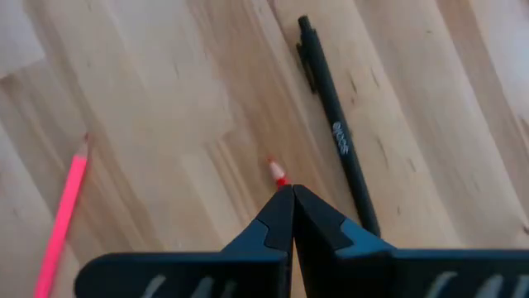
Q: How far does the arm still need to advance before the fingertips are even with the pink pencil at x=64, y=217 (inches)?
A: 1.7 inches
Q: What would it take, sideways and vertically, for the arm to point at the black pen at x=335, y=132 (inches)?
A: right by 1.1 inches and up by 0.4 inches
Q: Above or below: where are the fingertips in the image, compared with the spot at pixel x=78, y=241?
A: above
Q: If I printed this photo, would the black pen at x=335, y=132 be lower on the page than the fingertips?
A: no
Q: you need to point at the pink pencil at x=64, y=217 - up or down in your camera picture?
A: down
